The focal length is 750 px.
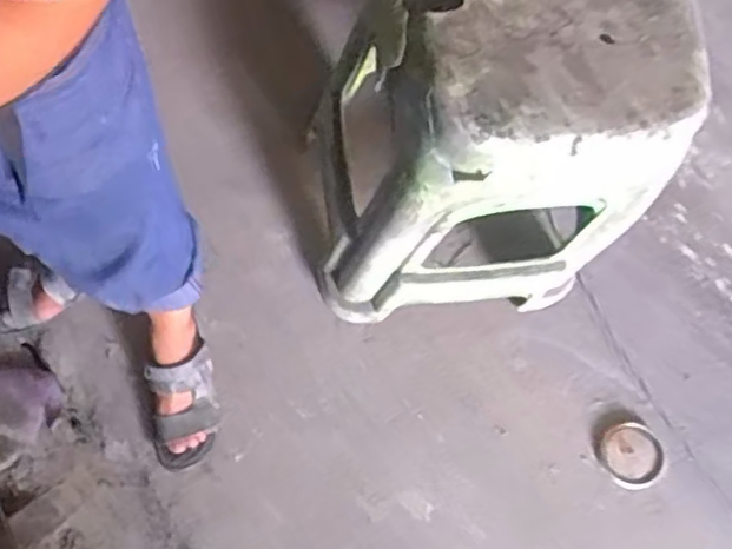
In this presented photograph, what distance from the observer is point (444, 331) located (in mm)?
1307

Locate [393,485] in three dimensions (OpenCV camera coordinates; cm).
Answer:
(3.7, 33.7, 121.1)

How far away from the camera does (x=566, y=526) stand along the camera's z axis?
50.28 inches

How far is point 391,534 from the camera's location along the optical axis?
119.0 centimetres

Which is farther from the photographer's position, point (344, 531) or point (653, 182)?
point (344, 531)

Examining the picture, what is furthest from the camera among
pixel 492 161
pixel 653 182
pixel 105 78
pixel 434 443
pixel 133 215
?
pixel 434 443

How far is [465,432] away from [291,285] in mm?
368

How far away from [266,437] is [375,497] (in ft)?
0.635

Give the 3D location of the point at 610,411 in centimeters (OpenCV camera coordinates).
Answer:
(38.4, 22.9, 133.4)

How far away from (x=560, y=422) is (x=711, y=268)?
0.344 meters

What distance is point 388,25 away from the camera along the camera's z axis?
89.7 centimetres

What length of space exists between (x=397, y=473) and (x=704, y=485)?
1.648 ft

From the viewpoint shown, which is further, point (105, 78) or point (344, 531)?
point (344, 531)

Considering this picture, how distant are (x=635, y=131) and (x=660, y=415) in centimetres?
65.6

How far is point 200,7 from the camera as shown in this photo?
50.84 inches

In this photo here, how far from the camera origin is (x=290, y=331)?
4.101 ft

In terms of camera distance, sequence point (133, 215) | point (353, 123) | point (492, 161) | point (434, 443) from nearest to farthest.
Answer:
point (133, 215), point (492, 161), point (353, 123), point (434, 443)

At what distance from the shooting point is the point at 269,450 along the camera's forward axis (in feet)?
3.911

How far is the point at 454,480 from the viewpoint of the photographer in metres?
1.241

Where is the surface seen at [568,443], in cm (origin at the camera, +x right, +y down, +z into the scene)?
(31.7, 28.0, 131.3)

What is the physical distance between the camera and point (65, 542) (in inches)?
44.25

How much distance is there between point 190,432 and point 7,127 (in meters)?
0.724

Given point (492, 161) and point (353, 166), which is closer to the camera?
point (492, 161)
